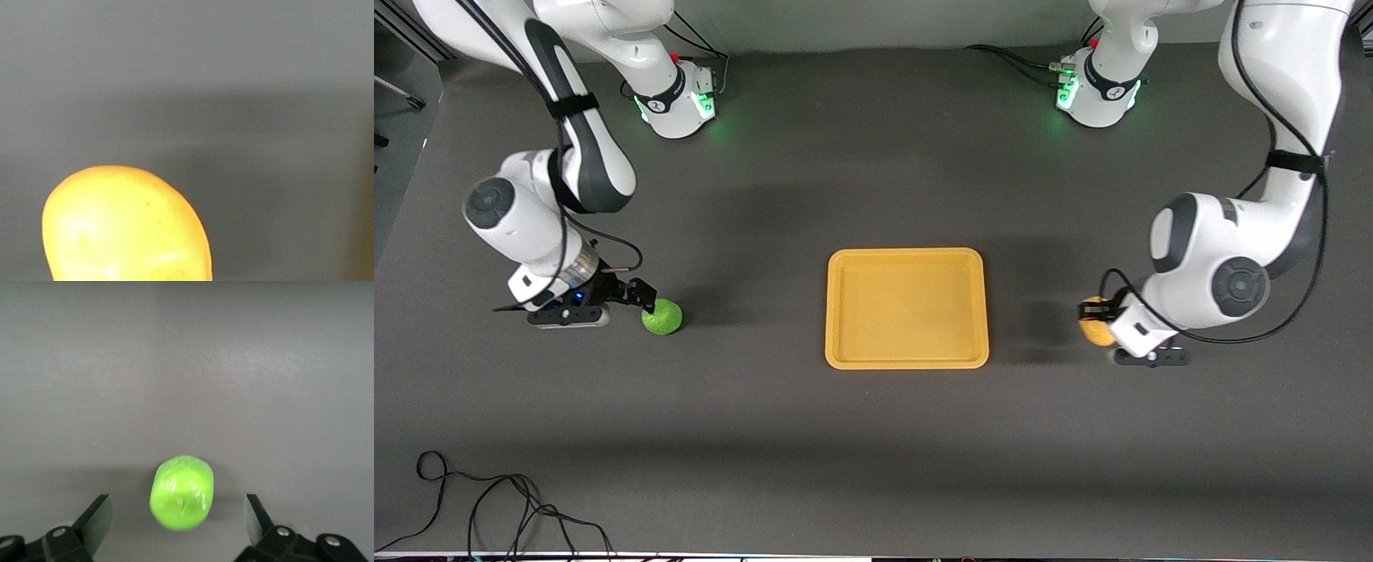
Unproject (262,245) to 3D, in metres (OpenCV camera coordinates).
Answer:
(0.050, 0.069, 0.274)

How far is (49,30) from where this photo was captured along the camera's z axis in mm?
227

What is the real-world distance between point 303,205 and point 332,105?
0.213 ft

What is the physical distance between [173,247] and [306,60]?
0.536 ft

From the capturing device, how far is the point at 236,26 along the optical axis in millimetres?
241

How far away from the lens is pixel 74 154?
0.24 m

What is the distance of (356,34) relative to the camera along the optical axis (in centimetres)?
25.2

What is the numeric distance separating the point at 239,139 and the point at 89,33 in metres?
0.10

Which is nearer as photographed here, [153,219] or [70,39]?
[153,219]

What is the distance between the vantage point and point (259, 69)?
24.9 cm

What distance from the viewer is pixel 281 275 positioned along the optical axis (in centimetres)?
28.1

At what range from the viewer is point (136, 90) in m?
0.24

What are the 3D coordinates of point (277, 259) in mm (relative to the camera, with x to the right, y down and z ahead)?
(61, 80, 278)

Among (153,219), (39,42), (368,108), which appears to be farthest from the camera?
(368,108)

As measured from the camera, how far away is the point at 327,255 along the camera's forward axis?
0.28 m

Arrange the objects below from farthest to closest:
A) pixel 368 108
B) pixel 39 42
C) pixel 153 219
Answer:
pixel 368 108 > pixel 39 42 > pixel 153 219

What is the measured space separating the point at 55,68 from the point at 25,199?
79 mm

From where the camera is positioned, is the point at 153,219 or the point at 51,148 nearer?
the point at 153,219

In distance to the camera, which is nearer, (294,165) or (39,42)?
(39,42)

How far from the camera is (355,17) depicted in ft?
0.82

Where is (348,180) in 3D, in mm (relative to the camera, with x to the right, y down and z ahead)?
(103, 26, 272)

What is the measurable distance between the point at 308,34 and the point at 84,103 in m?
0.13

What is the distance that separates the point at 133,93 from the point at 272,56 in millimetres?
82
